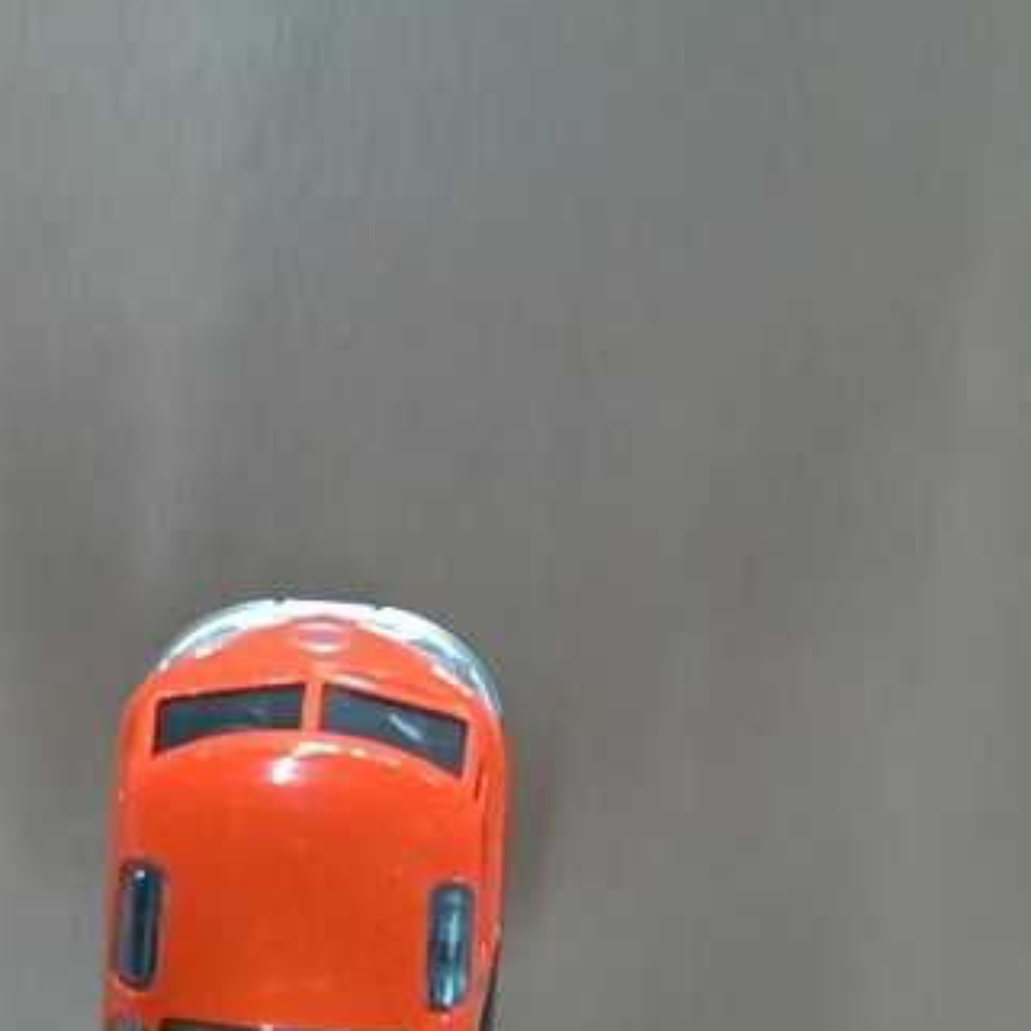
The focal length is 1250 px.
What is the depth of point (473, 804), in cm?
14.2
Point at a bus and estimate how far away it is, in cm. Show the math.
Pixel: (309, 753)
Edge pixels: (103, 997), (485, 1013)
Apparent size = √((485 − 103)² + (1013 − 997)²) = 382 px
Physical size ≈ 4.4 cm
Depth = focal length × physical size / apparent size = 1250 × 4.4 / 382 = 14.4 cm
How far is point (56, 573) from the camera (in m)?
0.181
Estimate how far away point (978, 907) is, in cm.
18.7
